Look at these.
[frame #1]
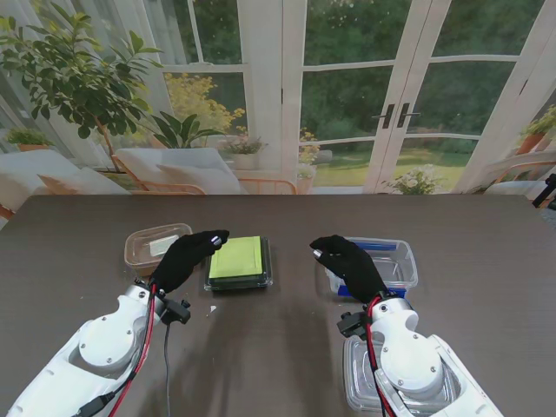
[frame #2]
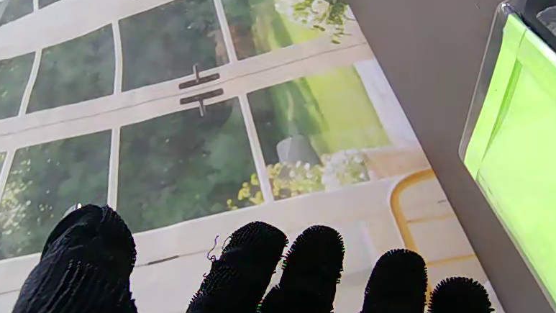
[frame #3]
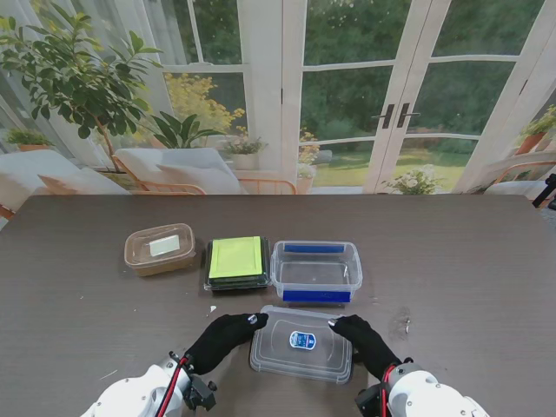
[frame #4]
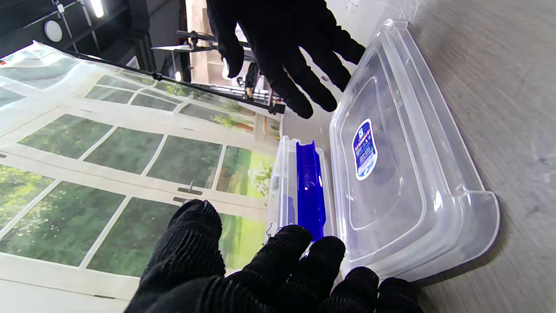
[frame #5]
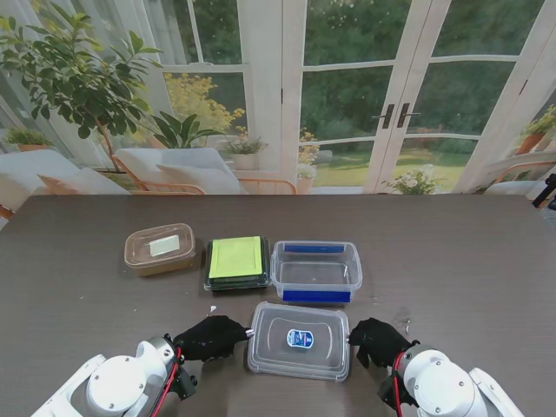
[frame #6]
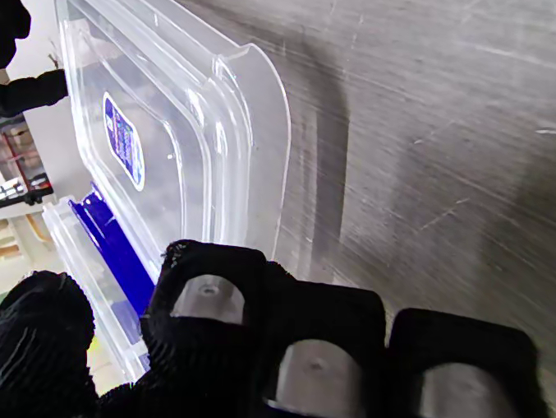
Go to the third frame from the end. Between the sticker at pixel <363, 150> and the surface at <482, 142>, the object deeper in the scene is the sticker at pixel <363, 150>.
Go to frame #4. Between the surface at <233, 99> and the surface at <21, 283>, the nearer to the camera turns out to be the surface at <21, 283>.
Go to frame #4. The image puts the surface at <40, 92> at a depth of 809 millimeters.
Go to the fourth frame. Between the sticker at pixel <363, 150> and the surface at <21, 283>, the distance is 633 millimeters.
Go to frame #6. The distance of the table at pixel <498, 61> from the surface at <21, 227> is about 1058 millimeters.
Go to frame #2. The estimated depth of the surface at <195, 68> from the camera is 656 millimeters.
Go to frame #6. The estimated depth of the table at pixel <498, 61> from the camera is 87 millimeters.
